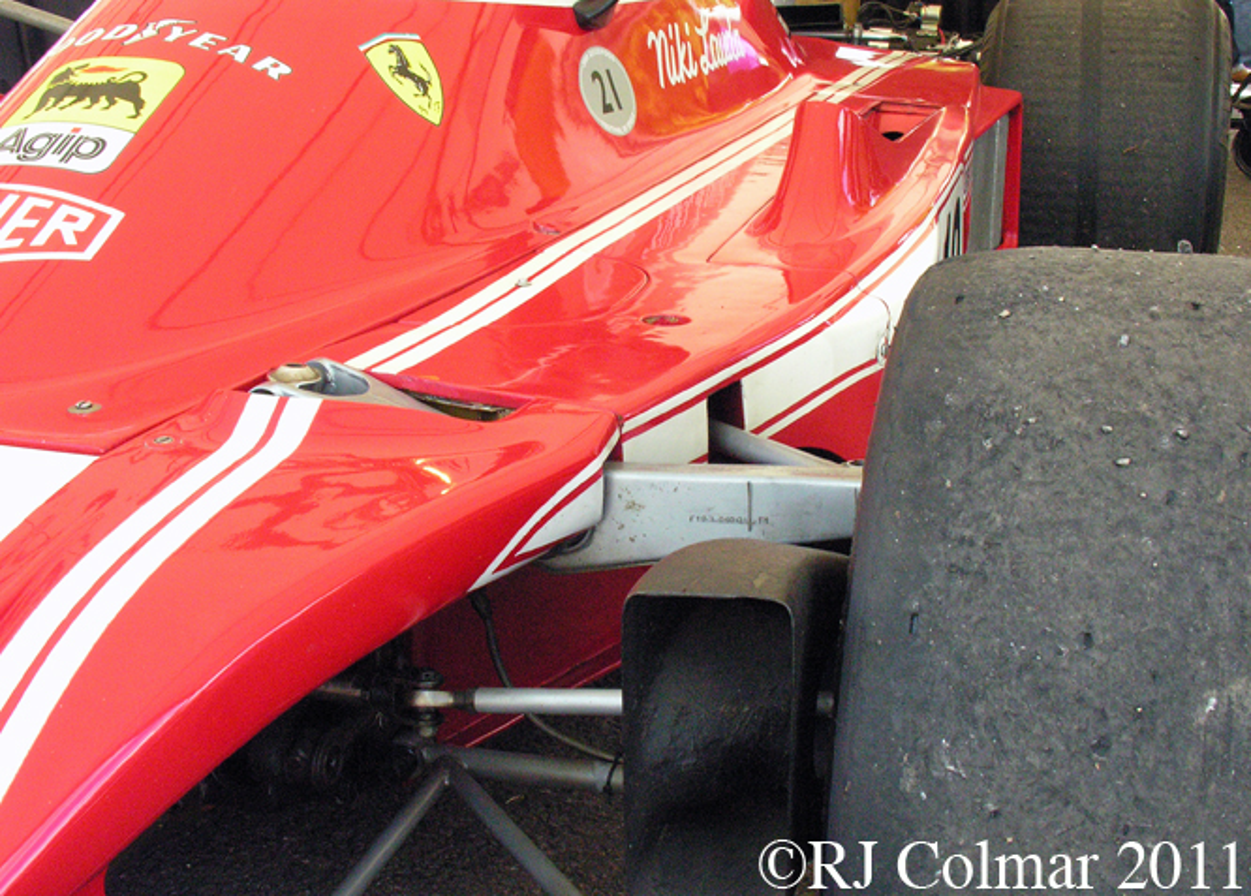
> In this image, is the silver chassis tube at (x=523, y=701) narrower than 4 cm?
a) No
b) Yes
b
